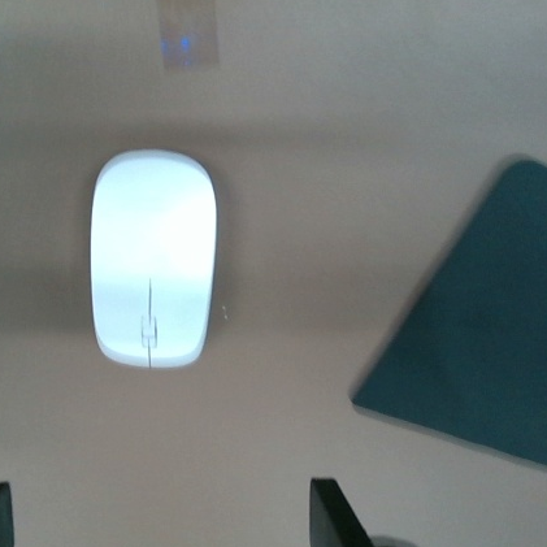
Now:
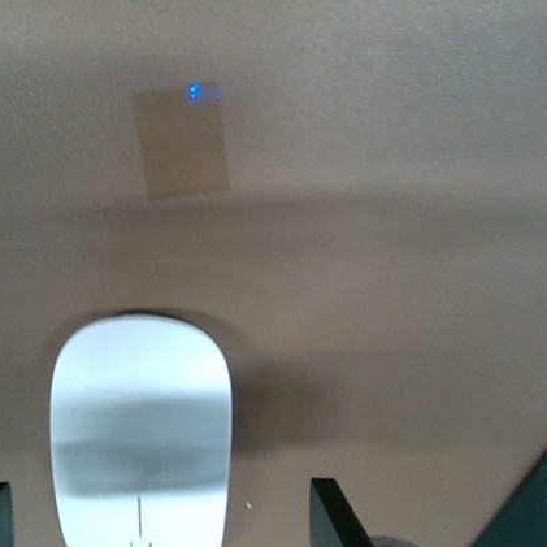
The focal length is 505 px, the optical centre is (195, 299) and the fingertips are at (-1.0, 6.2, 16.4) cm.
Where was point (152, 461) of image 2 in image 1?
[161, 258]
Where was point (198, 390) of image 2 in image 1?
[193, 207]
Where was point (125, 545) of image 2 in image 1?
[138, 318]
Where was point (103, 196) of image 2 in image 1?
[133, 66]
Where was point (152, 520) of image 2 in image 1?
[158, 298]
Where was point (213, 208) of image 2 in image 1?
[207, 80]
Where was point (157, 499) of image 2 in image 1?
[163, 281]
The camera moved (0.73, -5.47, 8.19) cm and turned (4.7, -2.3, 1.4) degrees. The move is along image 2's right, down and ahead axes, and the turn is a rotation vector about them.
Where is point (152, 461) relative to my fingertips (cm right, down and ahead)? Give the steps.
Match in image 1: (161, 258)
Lens distortion: small
With the camera's turn undone = (161, 258) rotated by (-4.7, 2.3, -1.4) degrees = (181, 300)
Shift in y = 300 - 461 = -161 px
Pixels from centre = 300 - 299 = 1 px
Depth = (focal length × move down - pixels from centre × move ahead) / shift = (505 × (-5.47) - 1 × 8.19) / (-161) = (-2762.35 - 8.19) / (-161) = -2770.54 / (-161) = 17.2 cm
Right of the camera = (x - centre x) × depth / focal length = (152 - 195) × 17.2 / 505 = -1.5 cm
Down from the camera = (y - centre y) × depth / focal length = (461 - 299) × 17.2 / 505 = 5.5 cm
From the fingertips = (right, down, depth) - fingertips = (-1.5, 5.5, 17.2) - (-1.0, 6.2, 16.4) = (-0.5, -0.7, 0.8) cm
Between the fingers? maybe
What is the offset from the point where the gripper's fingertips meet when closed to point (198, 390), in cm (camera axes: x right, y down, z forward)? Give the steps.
Match in image 1: (193, 207)
Lens distortion: small
With the camera's turn undone = (193, 207) rotated by (-4.7, 2.3, -1.4) degrees = (211, 249)
Shift in y = 249 - 390 = -141 px
Pixels from centre = 249 - 299 = -50 px
Depth = (focal length × move down - pixels from centre × move ahead) / shift = (505 × (-5.47) - (-50) × 8.19) / (-141) = (-2762.35 - (-409.5)) / (-141) = -2352.85 / (-141) = 16.7 cm
Right of the camera = (x - centre x) × depth / focal length = (198 - 195) × 16.7 / 505 = 0.1 cm
Down from the camera = (y - centre y) × depth / focal length = (390 - 299) × 16.7 / 505 = 3.0 cm
From the fingertips = (right, down, depth) - fingertips = (0.1, 3.0, 16.7) - (-1.0, 6.2, 16.4) = (1.1, -3.2, 0.3) cm
Between the fingers? no
